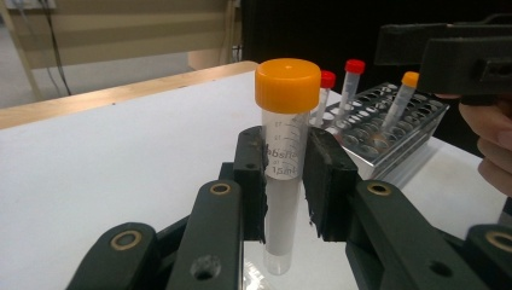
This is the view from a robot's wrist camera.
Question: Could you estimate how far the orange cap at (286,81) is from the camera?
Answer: 7.0 centimeters.

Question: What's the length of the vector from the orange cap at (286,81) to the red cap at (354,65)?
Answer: 27.8 centimeters.

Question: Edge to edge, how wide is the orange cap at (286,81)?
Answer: 1.8 centimeters.

